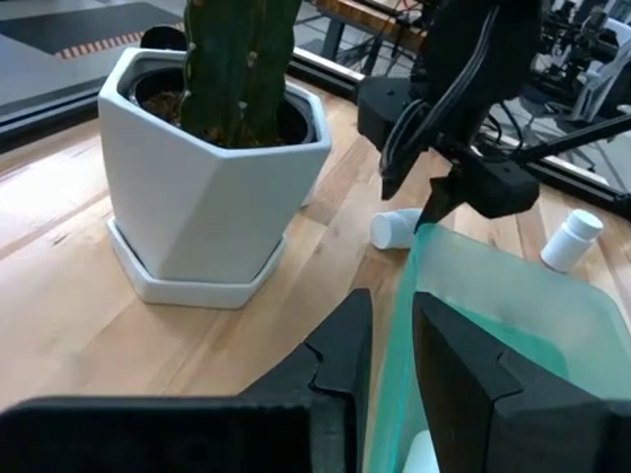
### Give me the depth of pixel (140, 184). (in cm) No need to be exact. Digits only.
26

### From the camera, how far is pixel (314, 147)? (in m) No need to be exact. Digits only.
0.25

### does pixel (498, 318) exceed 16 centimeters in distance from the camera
Yes.

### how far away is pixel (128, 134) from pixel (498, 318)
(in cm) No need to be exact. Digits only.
33

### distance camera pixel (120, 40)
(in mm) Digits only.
3118

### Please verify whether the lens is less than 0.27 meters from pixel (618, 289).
No.

